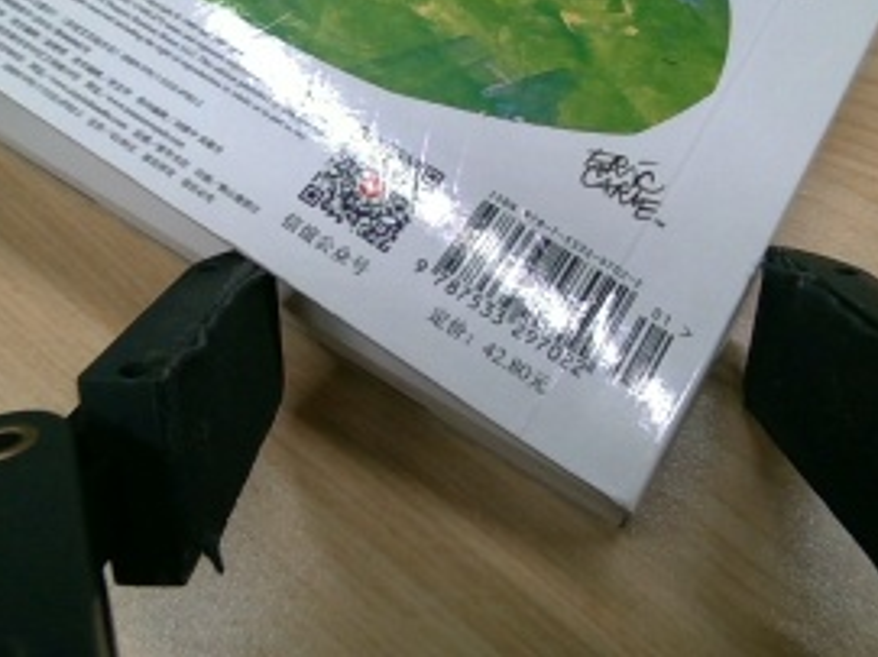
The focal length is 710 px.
Based on the image, is the barcode seen at (565, 299) more than 3 cm across? Reply YES or NO. Answer: NO.
Toward the thick book seen at (468, 92) in the image: is the barcode seen at (565, 299) moved up or down? Answer: up
